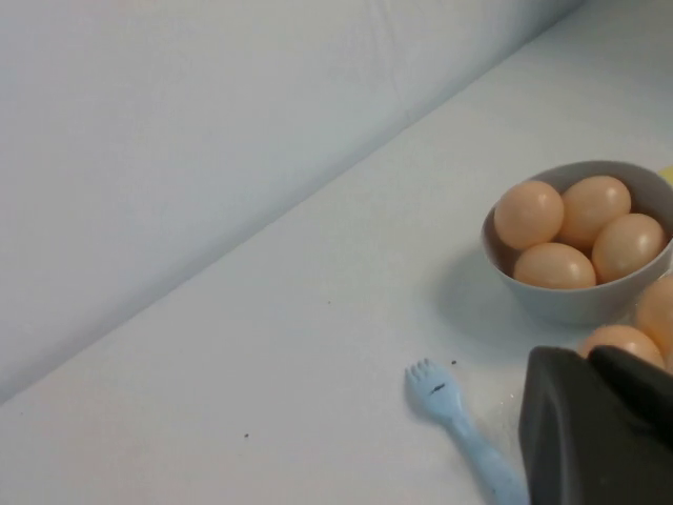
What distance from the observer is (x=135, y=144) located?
56.4 cm

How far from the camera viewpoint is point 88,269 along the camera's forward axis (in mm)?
605

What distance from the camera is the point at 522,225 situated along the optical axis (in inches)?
16.23

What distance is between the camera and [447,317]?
1.546 ft

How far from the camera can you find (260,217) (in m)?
0.66

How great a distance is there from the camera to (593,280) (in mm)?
394

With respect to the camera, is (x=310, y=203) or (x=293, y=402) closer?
(x=293, y=402)

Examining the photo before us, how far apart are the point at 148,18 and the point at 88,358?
328 millimetres

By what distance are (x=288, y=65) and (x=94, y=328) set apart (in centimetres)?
32.0

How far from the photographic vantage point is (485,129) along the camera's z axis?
62.3 centimetres

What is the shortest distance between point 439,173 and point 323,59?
6.03 inches

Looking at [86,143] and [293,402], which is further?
[86,143]

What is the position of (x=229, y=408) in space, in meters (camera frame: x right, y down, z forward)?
(-0.085, 0.117, 0.501)

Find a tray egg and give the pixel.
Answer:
[620,339]

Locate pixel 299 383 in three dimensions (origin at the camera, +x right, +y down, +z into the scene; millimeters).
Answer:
(-30, 95, 488)

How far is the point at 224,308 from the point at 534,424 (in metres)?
0.51

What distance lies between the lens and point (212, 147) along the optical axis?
599mm

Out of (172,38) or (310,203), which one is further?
(310,203)
